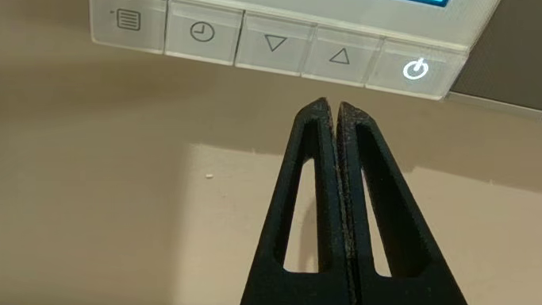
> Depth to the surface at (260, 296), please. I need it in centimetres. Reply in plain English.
Close to 7.9 centimetres.
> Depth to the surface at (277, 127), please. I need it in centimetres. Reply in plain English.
Close to 15.6 centimetres.
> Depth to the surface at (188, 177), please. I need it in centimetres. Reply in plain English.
Close to 17.2 centimetres.
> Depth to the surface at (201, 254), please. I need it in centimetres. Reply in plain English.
Close to 20.5 centimetres.
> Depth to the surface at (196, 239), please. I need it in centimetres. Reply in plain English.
Close to 19.7 centimetres.
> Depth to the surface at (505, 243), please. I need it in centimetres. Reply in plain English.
Close to 20.3 centimetres.
